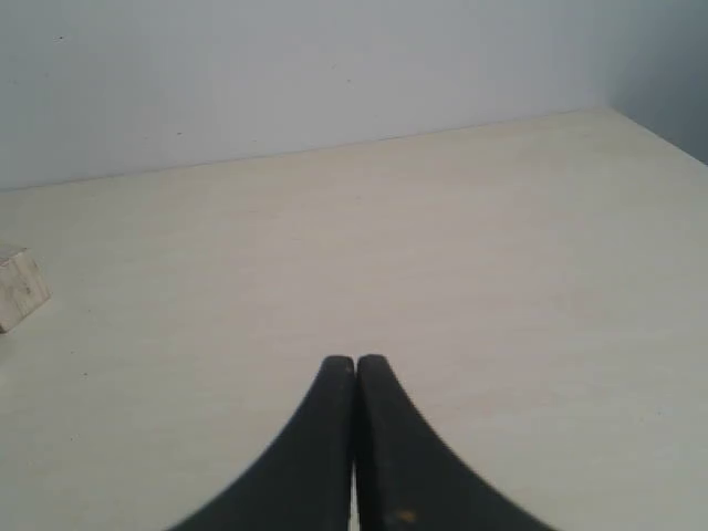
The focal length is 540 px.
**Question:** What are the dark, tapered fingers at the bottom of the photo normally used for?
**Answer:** They are normally used for gripping and picking up objects.

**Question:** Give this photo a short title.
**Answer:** Mostly empty pale tabletop

**Question:** From this vantage point, how far off is the pale wall @ column 333, row 77 in inches?
**Answer:** 24.5 inches

**Question:** What's the distance to the spot at pixel column 704, row 445 from the camera position in inches?
**Answer:** 11.7 inches

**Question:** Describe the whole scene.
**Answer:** A pale, wood-toned surface fills most of the view, with plain light grey walls behind it and to the right. Part of a wooden block shows at the left edge. Two dark gripper fingers reach in from the bottom, close together.

**Question:** What's the straight distance from the spot at pixel column 704, row 445 over to the pale wall @ column 333, row 77 in inches?
**Answer:** 19.2 inches

**Question:** The spot at pixel column 162, row 218 and the spot at pixel column 274, row 153: which one is nearer to the camera?
**Answer:** the spot at pixel column 162, row 218

